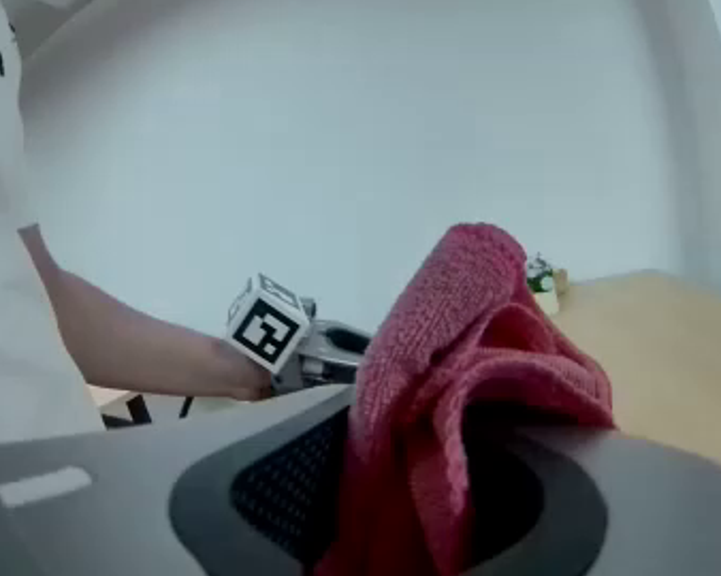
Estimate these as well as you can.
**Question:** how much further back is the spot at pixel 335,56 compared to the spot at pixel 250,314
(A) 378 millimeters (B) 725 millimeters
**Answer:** (B)

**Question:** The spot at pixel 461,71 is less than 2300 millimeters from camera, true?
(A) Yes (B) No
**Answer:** (A)

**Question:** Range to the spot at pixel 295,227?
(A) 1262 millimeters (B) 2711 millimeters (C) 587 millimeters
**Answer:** (A)

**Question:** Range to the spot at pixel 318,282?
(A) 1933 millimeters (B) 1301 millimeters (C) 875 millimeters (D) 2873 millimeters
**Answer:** (B)

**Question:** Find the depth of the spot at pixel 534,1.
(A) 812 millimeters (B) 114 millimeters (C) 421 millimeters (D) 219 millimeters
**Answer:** (A)

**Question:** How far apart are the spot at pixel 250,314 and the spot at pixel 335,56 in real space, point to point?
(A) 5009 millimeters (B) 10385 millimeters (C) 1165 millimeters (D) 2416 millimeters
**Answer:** (C)

